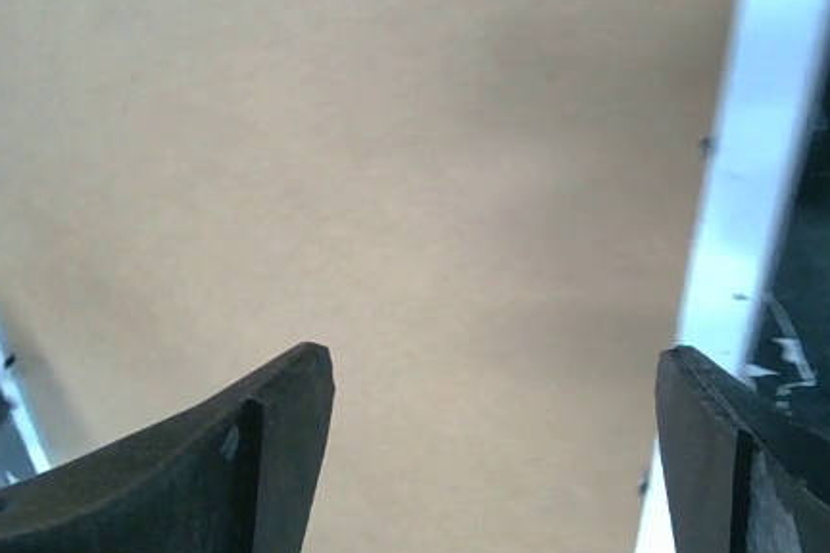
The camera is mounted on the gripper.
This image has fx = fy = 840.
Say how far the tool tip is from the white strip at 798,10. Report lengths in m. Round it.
approx. 0.08m

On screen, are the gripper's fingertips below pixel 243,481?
no

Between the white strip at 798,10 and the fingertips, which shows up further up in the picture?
the white strip at 798,10

